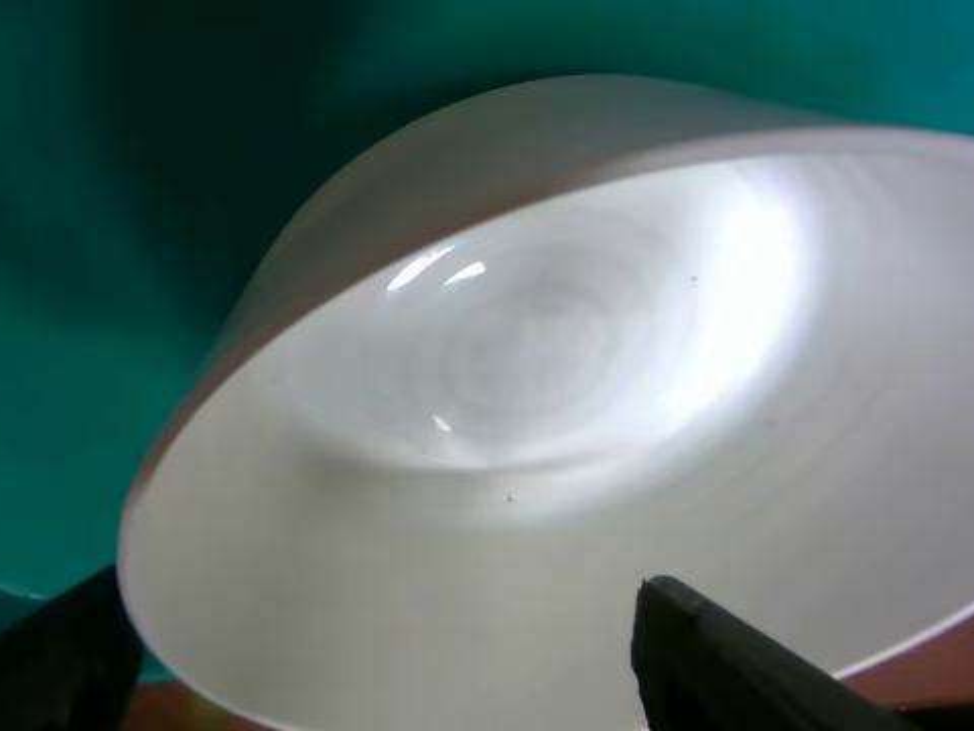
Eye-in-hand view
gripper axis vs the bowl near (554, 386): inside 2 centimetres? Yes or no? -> No
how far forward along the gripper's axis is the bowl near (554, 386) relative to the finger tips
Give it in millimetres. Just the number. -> 30
